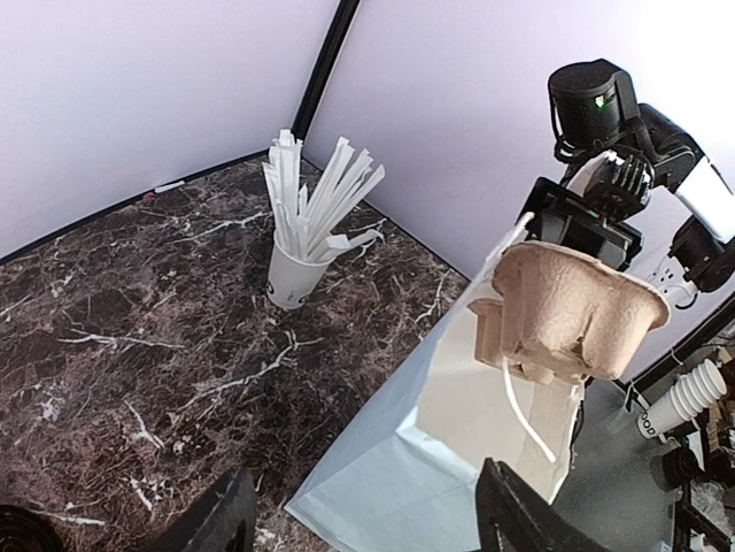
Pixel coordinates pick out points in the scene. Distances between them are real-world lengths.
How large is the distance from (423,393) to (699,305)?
758 mm

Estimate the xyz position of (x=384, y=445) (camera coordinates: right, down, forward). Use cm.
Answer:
(1.6, 10.2, 22.5)

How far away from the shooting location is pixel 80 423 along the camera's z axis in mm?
341

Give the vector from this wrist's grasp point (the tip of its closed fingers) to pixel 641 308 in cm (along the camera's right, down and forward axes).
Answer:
(13.8, -3.9, 6.8)

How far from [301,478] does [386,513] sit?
0.562 feet

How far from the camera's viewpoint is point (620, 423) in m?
0.671

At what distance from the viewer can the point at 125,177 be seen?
0.578m

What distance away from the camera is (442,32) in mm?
670

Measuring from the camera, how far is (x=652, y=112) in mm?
287

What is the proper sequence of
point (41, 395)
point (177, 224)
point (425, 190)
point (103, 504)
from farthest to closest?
point (425, 190)
point (177, 224)
point (41, 395)
point (103, 504)

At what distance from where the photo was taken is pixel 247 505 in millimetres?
76

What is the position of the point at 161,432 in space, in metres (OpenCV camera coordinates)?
(-0.219, 0.173, 0.379)

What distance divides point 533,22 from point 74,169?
817 millimetres

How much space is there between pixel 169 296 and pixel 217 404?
0.566 ft

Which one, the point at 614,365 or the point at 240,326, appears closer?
the point at 614,365

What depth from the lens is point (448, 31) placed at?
66.3cm

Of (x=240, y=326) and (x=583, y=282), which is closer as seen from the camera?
(x=583, y=282)

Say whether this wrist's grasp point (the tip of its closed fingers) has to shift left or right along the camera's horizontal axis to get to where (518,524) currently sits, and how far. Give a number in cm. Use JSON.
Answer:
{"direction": "right", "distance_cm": 2.9}

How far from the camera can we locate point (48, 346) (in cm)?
37.7

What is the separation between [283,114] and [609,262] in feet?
2.599

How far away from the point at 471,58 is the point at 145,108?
0.598 m

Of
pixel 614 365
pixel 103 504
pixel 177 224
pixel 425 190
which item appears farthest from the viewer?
pixel 425 190

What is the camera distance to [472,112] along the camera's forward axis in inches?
28.22

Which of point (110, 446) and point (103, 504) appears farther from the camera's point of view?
point (110, 446)

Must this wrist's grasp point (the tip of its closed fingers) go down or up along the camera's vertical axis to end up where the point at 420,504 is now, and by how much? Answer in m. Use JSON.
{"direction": "down", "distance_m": 0.102}

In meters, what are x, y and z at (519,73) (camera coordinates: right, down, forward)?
(0.304, -0.384, 0.631)

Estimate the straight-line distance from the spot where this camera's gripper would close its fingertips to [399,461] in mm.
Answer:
148
